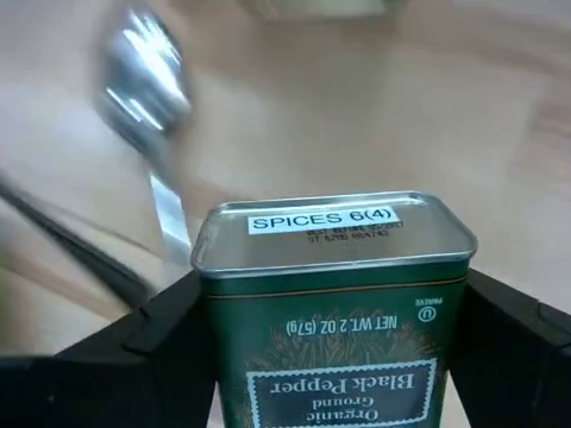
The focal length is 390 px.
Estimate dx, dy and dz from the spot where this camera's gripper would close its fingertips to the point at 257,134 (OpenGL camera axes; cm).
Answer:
(-2.7, 5.3, -6.4)

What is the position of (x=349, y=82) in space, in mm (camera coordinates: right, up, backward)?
(27, 55, -160)

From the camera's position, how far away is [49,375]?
0.04 m

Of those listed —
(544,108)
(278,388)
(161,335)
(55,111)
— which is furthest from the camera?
(55,111)

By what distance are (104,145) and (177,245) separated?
2.45 inches

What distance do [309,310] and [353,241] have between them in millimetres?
17

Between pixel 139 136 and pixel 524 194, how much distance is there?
171 millimetres

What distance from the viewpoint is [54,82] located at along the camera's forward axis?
0.20 meters

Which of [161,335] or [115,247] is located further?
[115,247]

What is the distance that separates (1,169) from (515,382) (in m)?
0.25

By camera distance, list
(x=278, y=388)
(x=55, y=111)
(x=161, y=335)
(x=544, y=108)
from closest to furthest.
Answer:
(x=161, y=335), (x=278, y=388), (x=544, y=108), (x=55, y=111)

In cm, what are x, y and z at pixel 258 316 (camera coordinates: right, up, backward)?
(-0.5, -2.0, -7.8)

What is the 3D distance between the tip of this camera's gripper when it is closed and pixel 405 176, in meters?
0.07

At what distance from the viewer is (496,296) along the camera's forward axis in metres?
0.08

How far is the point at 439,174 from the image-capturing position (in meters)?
0.15

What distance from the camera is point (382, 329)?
0.08 metres

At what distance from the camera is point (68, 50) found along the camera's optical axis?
19.4 cm

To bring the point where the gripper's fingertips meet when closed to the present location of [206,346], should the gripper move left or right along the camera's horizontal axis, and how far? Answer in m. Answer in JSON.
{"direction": "left", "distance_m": 0.031}

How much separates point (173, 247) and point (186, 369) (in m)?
0.12

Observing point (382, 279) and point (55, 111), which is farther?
point (55, 111)

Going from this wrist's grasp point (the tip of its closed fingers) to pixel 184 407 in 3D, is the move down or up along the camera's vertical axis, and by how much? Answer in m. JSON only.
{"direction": "down", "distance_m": 0.018}

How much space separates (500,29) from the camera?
5.59 inches

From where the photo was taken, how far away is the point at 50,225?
21.0 centimetres

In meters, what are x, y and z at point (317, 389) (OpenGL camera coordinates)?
(0.007, -0.039, -0.087)

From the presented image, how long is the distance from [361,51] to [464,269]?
112mm

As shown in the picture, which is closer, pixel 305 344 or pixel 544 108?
pixel 305 344

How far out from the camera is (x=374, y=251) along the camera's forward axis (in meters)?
0.08
